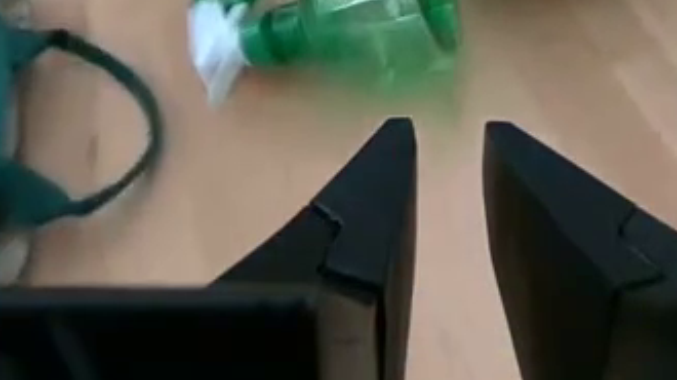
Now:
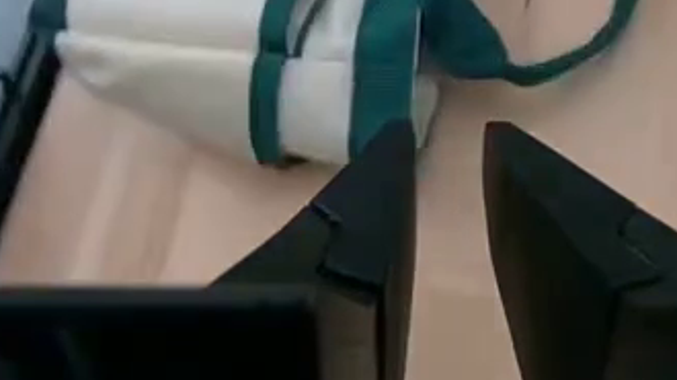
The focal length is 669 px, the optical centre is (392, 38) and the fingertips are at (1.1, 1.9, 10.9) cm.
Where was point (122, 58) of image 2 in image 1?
out of view
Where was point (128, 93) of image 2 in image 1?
out of view
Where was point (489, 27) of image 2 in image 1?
[48, 182]
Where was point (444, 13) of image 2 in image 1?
[9, 182]
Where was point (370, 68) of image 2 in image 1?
out of view
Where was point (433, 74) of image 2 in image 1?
[19, 232]
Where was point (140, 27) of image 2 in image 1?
out of view
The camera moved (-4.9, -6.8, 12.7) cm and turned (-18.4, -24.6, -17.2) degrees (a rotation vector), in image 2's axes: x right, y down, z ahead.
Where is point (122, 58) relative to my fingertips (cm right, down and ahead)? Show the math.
Same point in image 1: out of view, so can't triangulate
Depth: about 23.3 cm
Right of the camera = (x - centre x) * depth / focal length = (122 - 392) * 23.3 / 669 = -9.4 cm
Down from the camera = (y - centre y) * depth / focal length = (58 - 38) * 23.3 / 669 = 0.7 cm
Offset = (right, down, depth) - fingertips = (-9.4, 0.7, 23.3) - (1.1, 1.9, 10.9) = (-10.5, -1.2, 12.4) cm
Between the fingers? no
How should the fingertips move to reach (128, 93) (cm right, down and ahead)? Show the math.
Same point in image 1: out of view, so can't triangulate
Depth: about 23.8 cm
Right of the camera = (x - centre x) * depth / focal length = (128 - 392) * 23.8 / 669 = -9.4 cm
Down from the camera = (y - centre y) * depth / focal length = (93 - 38) * 23.8 / 669 = 2.0 cm
Offset = (right, down, depth) - fingertips = (-9.4, 2.0, 23.8) - (1.1, 1.9, 10.9) = (-10.5, 0.1, 12.9) cm
Between the fingers? no
